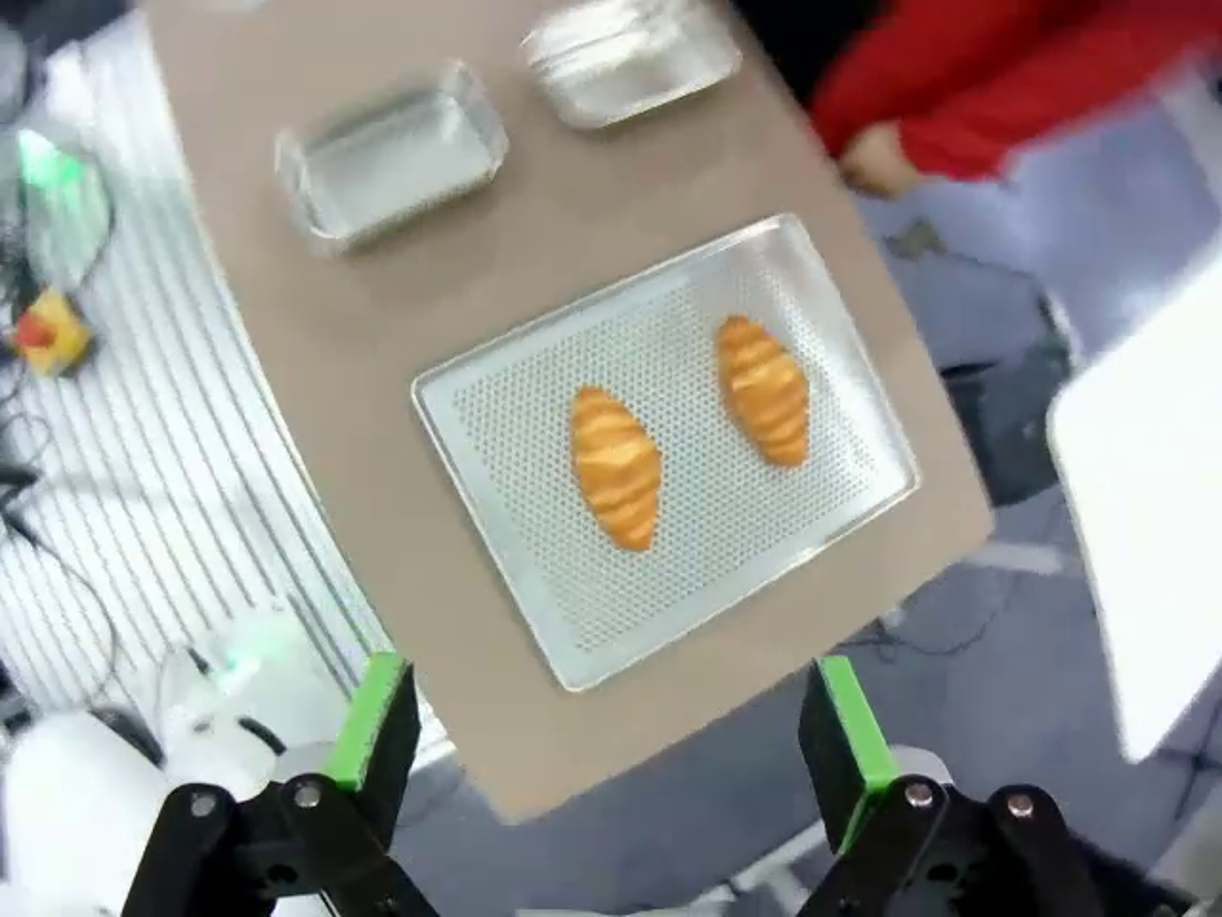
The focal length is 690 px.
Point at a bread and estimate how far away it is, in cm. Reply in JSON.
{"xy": [617, 459], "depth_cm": 55.9}
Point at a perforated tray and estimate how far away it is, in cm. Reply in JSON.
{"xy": [739, 520], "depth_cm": 63.1}
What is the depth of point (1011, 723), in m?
1.747
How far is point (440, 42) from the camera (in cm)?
58.8
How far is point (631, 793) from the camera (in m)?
1.510
